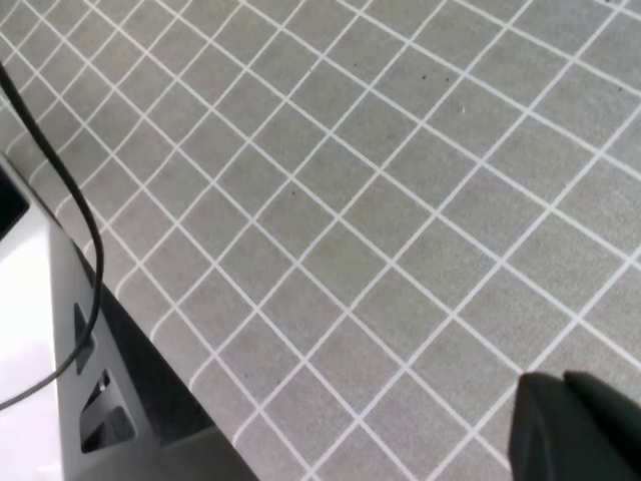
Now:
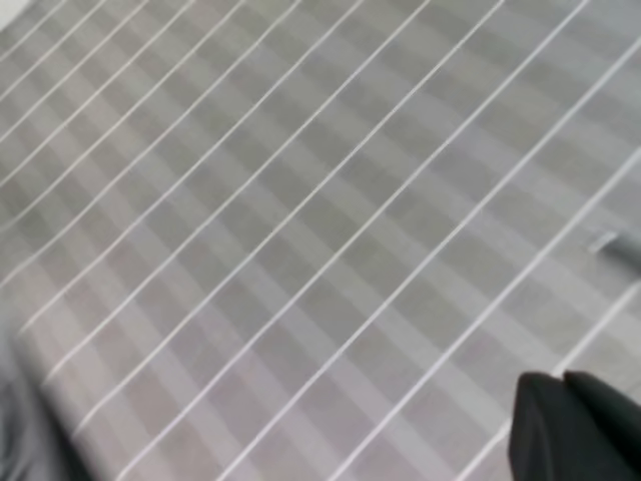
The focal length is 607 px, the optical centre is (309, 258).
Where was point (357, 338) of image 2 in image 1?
[407, 249]
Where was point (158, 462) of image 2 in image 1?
[218, 377]
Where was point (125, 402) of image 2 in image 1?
[181, 322]
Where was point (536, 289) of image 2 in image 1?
[593, 187]
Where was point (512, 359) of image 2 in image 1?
[569, 260]
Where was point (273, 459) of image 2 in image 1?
[330, 369]
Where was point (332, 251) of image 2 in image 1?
[377, 163]
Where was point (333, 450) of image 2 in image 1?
[388, 358]
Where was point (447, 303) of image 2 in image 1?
[499, 208]
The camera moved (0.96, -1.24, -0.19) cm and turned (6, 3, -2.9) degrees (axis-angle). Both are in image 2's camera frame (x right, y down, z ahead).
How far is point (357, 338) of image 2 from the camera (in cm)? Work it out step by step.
Same point in image 1: (407, 249)
Lens distortion: small
With the camera's turn undone = (407, 249) rotated by (-6, -3, 2.9) degrees = (374, 317)
Disparity in y = 317 - 338 = -21 px
Pixels from centre = 317 - 258 = 59 px
Depth = (focal length * move down - pixels from centre * move ahead) / disparity = (607 * (-1.24) - 59 * (-0.19)) / (-21) = (-752.68 - (-11.21)) / (-21) = -741.47 / (-21) = 35.3 cm
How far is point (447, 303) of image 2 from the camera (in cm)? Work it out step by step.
Same point in image 1: (499, 208)
Lens distortion: small
With the camera's turn undone = (499, 208) rotated by (-6, -3, 2.9) degrees = (465, 281)
Disparity in y = 281 - 303 = -22 px
Pixels from centre = 281 - 258 = 23 px
Depth = (focal length * move down - pixels from centre * move ahead) / disparity = (607 * (-1.24) - 23 * (-0.19)) / (-22) = (-752.68 - (-4.37)) / (-22) = -748.31 / (-22) = 34.0 cm
